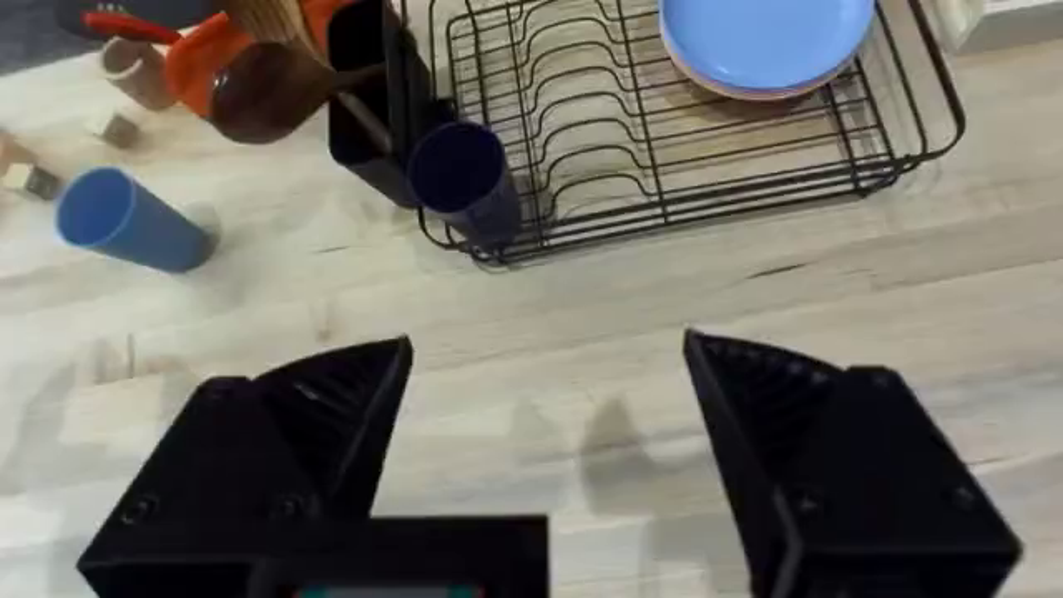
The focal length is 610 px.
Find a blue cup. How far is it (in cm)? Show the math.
Location: (135, 220)
Edge pixels: (115, 256), (155, 195)
Span in the image = sqrt((155 - 115)^2 + (256 - 195)^2) = 73 px
Physical span: about 6.3 cm
Distance = focal length * physical span / span in the image = 610 * 6.3 / 73 = 52.6 cm
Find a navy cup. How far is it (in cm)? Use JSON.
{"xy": [465, 180], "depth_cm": 50.8}
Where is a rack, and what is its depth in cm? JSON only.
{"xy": [666, 150], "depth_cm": 55.4}
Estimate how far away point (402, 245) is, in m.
0.578
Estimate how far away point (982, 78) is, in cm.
52.4
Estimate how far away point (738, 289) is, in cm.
51.2
